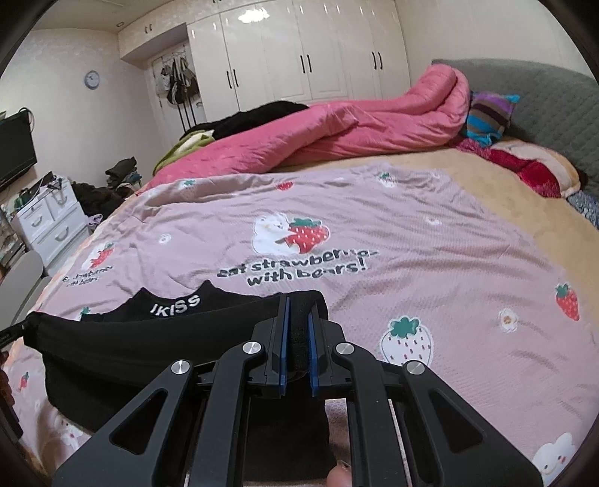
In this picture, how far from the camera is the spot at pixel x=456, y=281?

~26 cm

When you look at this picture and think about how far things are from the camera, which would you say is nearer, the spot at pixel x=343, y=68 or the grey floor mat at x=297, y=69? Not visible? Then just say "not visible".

not visible

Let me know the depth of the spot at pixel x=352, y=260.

~34 cm

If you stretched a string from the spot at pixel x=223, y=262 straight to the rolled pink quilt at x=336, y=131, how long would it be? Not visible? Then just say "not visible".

~69 cm

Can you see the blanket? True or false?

true

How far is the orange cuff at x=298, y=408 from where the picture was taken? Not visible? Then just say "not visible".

not visible

